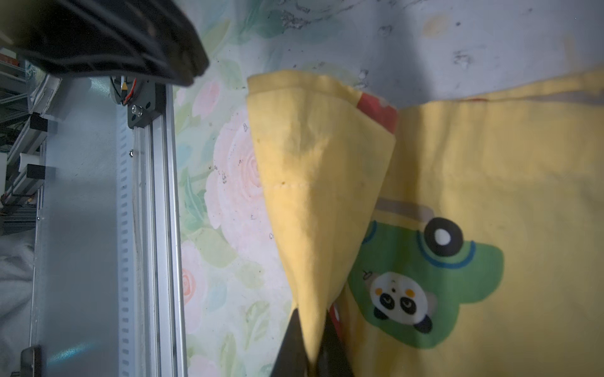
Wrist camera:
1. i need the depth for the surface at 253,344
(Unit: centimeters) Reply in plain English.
The surface at 253,344 has a depth from the camera of 16.3 cm.
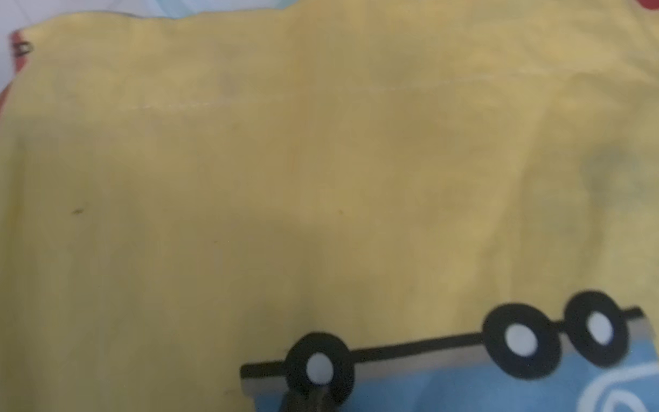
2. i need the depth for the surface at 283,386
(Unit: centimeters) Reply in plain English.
The surface at 283,386 has a depth from the camera of 9.7 cm.
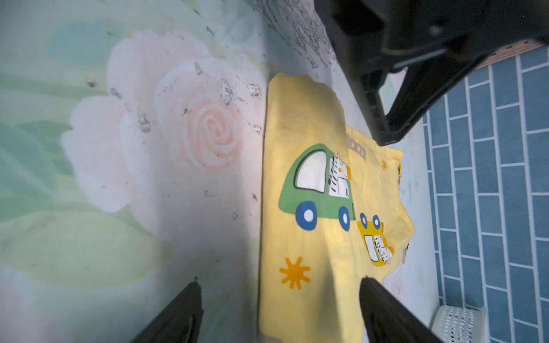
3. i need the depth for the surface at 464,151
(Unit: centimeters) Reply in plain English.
The surface at 464,151 has a depth from the camera of 50.4 cm.
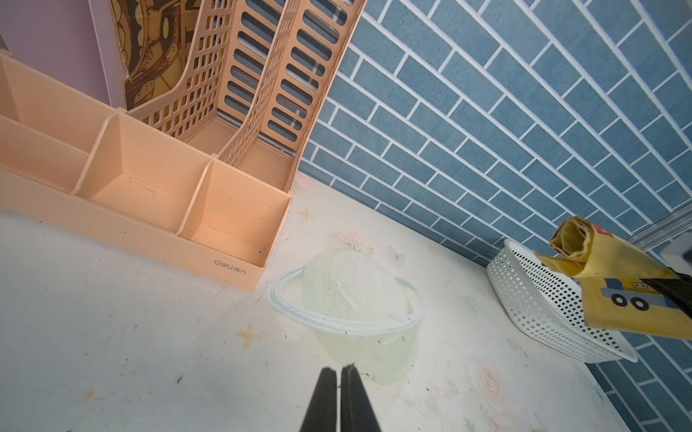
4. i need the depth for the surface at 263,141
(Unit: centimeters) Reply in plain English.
The surface at 263,141 has a depth from the camera of 49.6 cm.
